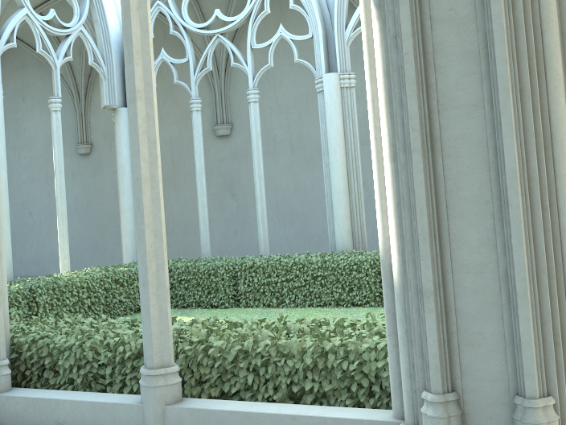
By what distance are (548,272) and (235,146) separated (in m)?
15.4

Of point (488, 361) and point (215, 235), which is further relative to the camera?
point (215, 235)

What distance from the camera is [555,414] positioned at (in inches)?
127

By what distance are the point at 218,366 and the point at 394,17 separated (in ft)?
8.42

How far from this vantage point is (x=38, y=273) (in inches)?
836

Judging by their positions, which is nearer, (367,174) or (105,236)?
(367,174)

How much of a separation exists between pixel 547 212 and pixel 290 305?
903 centimetres

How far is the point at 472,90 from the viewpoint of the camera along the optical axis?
3340mm

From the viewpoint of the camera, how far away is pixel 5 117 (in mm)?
21631

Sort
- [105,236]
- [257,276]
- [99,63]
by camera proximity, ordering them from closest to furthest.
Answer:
[257,276], [99,63], [105,236]

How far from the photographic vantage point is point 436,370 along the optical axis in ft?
11.1

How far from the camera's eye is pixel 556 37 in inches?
131

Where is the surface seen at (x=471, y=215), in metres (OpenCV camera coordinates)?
(0.87, 0.01, 3.36)

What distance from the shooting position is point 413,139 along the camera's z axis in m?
3.38

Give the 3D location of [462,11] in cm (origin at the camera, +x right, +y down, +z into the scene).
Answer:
(84, -94, 334)

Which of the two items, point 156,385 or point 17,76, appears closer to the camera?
point 156,385

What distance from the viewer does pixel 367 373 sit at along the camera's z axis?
13.7 feet

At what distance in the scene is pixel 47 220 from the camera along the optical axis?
2104 centimetres

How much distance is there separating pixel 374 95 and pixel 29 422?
3131 mm

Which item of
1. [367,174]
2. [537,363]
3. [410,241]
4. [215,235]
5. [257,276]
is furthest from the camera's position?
[215,235]

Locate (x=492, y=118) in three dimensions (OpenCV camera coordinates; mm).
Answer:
(958, -430, 3302)

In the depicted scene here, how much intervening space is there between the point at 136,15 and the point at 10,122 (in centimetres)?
1881

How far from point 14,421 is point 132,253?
9.68m
